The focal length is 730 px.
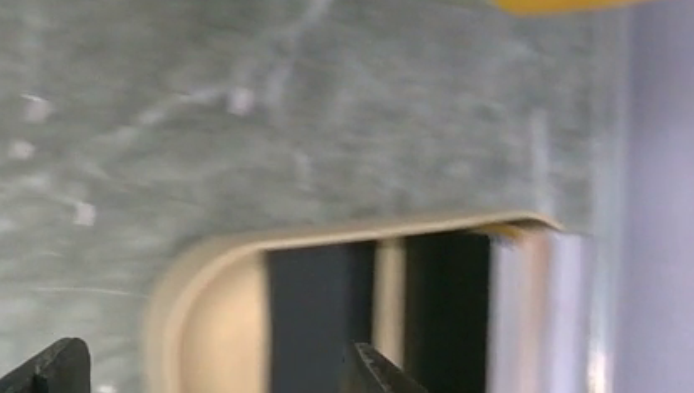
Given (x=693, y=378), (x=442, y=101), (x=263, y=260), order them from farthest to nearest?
(x=693, y=378) → (x=442, y=101) → (x=263, y=260)

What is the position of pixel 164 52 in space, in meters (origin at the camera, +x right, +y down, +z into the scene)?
(-0.068, -0.053, 0.268)

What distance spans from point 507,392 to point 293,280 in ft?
0.31

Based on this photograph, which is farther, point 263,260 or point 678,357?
point 678,357

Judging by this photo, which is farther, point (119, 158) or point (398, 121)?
point (398, 121)

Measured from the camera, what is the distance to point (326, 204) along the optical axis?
1.017 feet

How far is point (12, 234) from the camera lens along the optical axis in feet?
0.79

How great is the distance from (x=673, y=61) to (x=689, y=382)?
0.579 feet

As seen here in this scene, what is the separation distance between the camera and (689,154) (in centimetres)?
42.0

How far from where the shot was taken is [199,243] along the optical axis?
27.9cm

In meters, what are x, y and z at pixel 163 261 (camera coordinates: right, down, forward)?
(-0.071, 0.025, 0.272)

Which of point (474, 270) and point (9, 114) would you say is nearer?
point (9, 114)

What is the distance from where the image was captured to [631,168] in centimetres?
44.8

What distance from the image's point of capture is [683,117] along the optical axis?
421mm

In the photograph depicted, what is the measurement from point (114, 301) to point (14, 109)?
0.08m

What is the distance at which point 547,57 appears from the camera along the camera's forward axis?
37.1 centimetres

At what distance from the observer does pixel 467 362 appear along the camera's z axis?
0.972 ft

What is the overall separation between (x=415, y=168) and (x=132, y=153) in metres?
0.13

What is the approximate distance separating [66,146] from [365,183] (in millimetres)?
128

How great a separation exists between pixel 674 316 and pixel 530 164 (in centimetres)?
14.1

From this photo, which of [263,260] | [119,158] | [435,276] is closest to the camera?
[119,158]

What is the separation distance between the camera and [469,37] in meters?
0.34

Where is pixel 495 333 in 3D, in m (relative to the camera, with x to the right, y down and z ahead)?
(0.056, 0.053, 0.287)
